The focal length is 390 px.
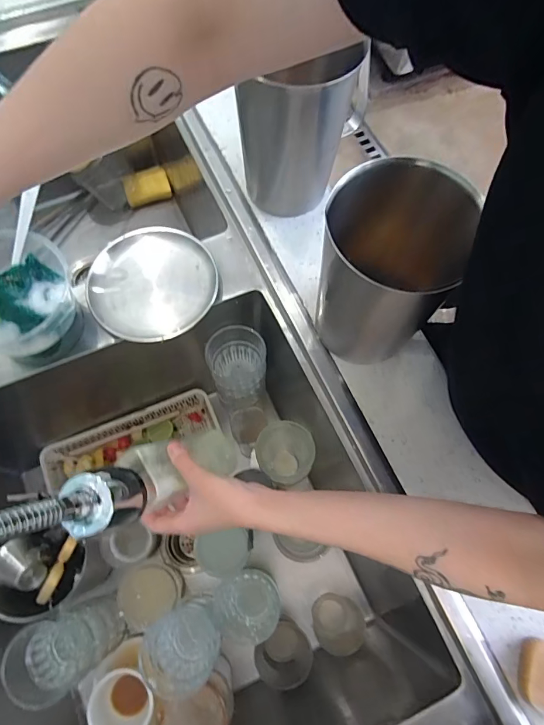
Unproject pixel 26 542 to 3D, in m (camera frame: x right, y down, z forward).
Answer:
(-0.344, 0.254, 0.517)

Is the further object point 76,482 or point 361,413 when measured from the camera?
point 361,413

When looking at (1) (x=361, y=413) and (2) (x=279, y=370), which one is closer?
(1) (x=361, y=413)

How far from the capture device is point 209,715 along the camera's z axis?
20.04 inches

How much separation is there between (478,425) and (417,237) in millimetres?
193

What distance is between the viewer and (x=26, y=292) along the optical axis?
460 mm

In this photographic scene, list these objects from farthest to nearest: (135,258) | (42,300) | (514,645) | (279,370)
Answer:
(279,370)
(135,258)
(42,300)
(514,645)

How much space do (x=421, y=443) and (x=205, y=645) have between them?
0.371 meters

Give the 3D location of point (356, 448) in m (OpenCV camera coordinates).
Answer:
(0.096, 0.101, 0.442)

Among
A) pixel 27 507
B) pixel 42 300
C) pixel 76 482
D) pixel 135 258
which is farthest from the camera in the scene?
pixel 135 258

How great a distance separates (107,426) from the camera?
2.232 ft

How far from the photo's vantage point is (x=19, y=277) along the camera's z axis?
0.459 metres

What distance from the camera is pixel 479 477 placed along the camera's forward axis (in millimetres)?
426

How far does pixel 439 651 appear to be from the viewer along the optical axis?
0.439 m

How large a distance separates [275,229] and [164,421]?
0.398 meters

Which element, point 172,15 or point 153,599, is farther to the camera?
point 153,599

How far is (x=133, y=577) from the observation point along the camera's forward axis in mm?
558

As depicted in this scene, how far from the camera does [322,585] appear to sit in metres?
0.678

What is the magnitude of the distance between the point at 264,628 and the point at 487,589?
32.9 cm

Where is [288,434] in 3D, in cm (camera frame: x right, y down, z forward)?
(2.5, 11.6, 59.8)

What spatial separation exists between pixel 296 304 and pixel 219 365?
166mm

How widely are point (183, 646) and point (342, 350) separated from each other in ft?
1.393

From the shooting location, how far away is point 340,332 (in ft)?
1.551
